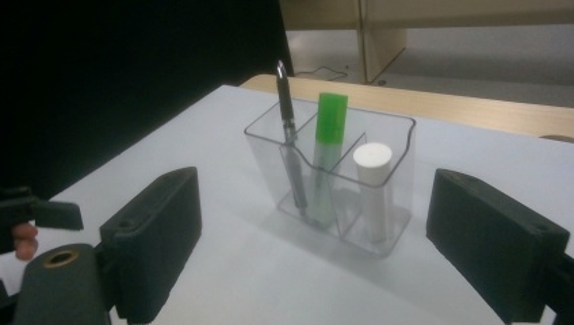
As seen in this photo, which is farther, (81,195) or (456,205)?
(81,195)

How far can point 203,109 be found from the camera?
1.813ft

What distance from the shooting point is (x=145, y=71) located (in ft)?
2.775

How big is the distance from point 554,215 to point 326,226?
183 mm

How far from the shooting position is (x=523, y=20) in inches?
49.98

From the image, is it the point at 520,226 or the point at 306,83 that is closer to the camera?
the point at 520,226

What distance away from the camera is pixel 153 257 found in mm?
66

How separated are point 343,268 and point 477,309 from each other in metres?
0.096

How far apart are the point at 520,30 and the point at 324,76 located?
1.320 metres

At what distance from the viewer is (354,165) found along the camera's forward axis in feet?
0.774

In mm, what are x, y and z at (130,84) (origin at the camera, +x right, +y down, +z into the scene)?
(-434, -217, 815)

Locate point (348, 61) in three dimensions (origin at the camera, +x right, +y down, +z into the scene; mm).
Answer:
(465, -758, 2207)

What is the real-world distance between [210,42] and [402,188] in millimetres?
975

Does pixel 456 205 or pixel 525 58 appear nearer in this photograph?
pixel 456 205

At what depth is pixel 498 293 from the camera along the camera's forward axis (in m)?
0.071

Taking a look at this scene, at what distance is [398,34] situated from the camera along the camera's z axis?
6.594 feet

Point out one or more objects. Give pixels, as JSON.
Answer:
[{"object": "black pen", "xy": [289, 127]}, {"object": "clear plastic two-compartment holder", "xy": [378, 169]}]

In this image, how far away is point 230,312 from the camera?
0.242 m
